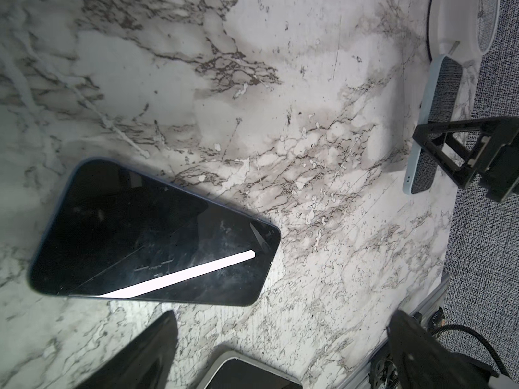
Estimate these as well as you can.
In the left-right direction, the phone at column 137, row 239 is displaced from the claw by 8.3 cm left.
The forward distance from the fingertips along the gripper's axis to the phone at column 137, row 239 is 4.4 cm.
